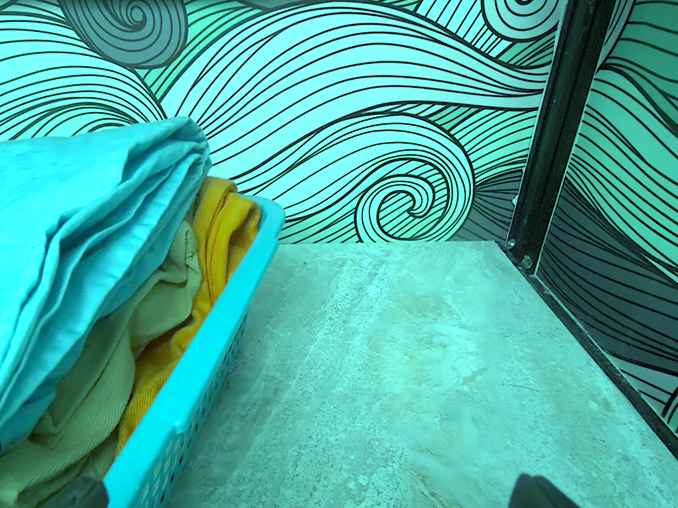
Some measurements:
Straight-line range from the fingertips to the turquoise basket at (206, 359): 10.0 cm.
